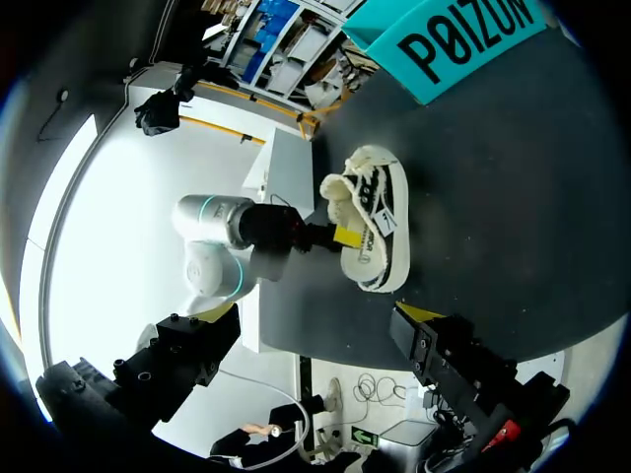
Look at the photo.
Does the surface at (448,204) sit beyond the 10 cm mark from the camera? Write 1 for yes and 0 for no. 1
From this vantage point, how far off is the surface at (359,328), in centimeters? In this image, the depth of the surface at (359,328) is roughly 33.4 cm.
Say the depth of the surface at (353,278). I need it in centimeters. The range from the camera to the surface at (353,278) is 28.5 cm.
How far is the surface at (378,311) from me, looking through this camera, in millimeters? The z-distance from the camera to the surface at (378,311) is 311 mm.
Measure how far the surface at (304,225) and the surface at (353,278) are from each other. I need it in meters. From the surface at (304,225) to the surface at (353,278) it is 0.108 m.
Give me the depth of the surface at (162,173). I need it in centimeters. Relative to the camera, the surface at (162,173) sits at a depth of 142.6 cm.
